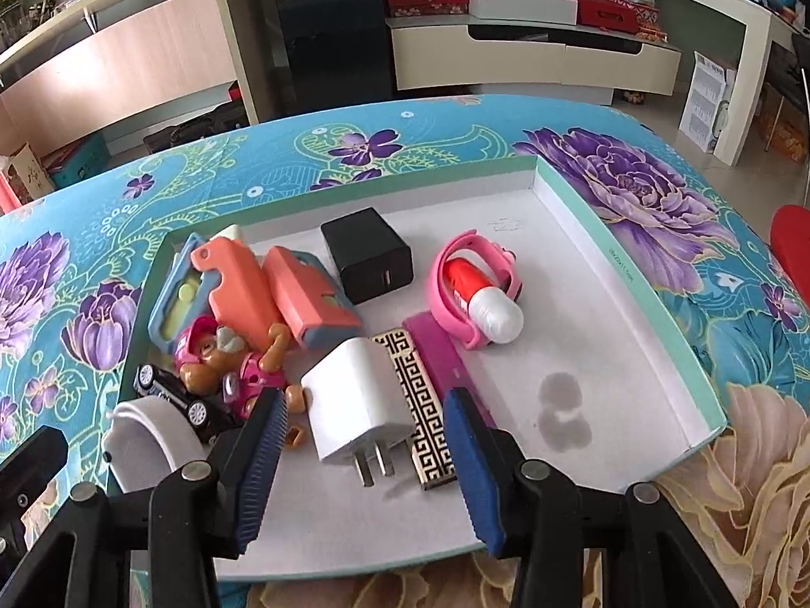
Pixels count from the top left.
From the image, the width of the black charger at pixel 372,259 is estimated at 40 millimetres.
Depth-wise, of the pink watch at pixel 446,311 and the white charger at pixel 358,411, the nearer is the white charger.
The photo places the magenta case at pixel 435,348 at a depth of 190 millimetres.
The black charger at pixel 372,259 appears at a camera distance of 213 millimetres.
